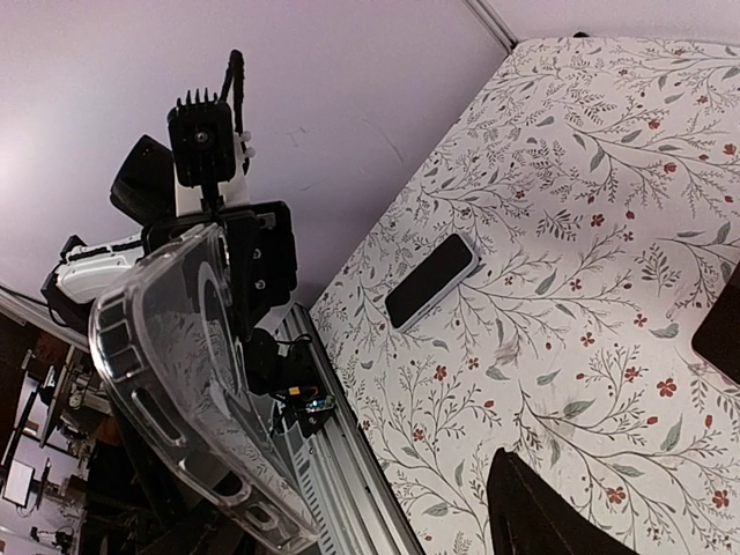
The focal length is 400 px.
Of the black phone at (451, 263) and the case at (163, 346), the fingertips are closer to the case.
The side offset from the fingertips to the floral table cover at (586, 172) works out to 25.8 cm right.
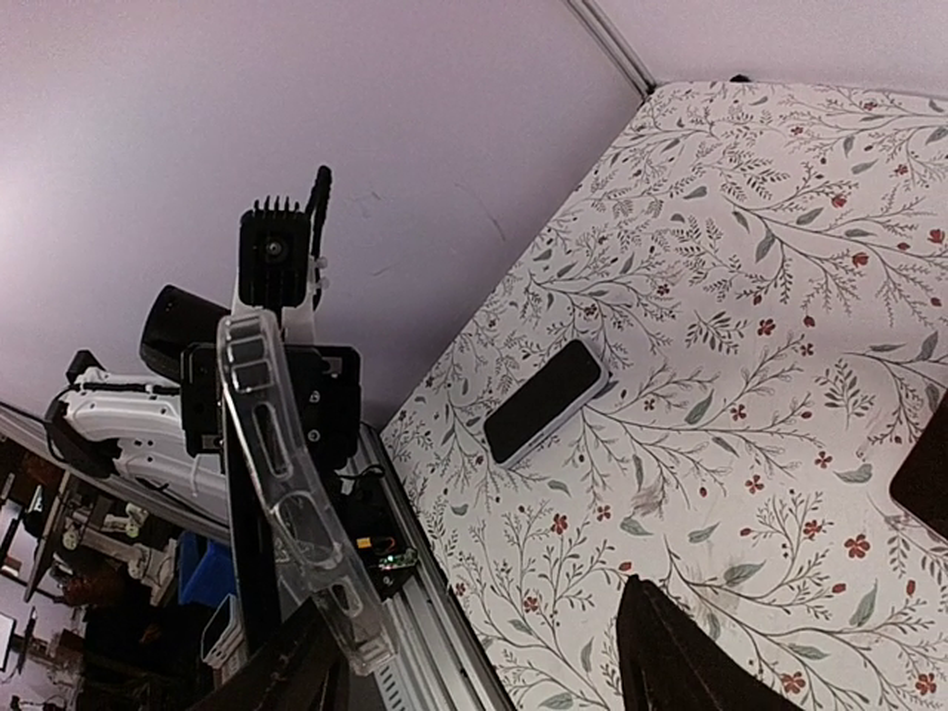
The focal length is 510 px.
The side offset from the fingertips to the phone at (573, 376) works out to 9.8 cm right.
